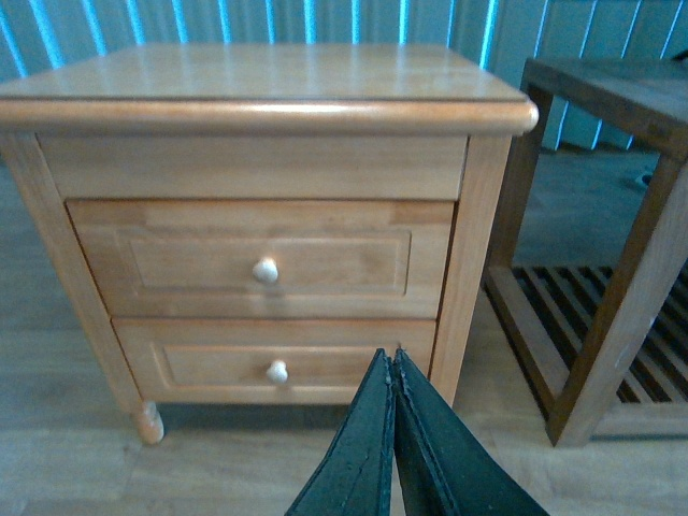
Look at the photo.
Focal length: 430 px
(1) What is the position of the knob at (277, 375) expressed in the camera frame? Axes: x right, y down, z forward. Answer in millimetres.
Solution: (-79, 134, 508)
